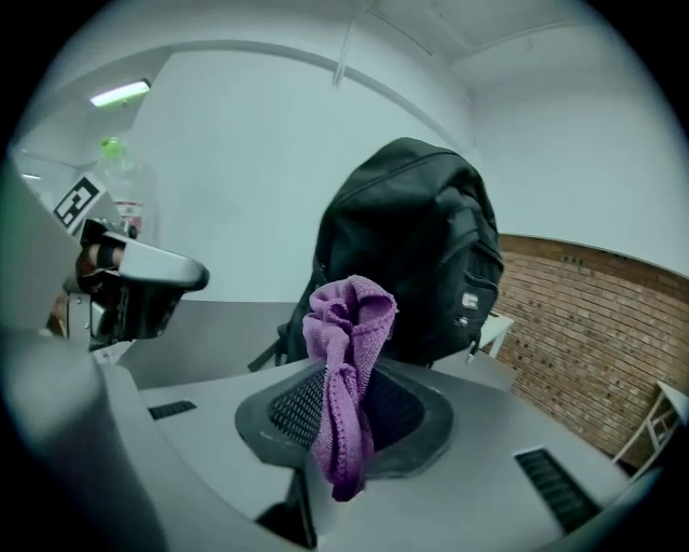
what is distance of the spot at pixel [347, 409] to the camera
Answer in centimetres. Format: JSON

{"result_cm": 8.1}

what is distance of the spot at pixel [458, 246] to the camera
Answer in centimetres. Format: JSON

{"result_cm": 13.5}

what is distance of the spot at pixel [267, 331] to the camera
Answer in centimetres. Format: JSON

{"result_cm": 51.2}

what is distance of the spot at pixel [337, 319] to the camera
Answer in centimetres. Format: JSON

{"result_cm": 10.2}

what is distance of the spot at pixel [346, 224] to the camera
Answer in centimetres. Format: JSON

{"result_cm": 17.5}

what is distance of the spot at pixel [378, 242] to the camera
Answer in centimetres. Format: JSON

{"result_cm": 16.8}

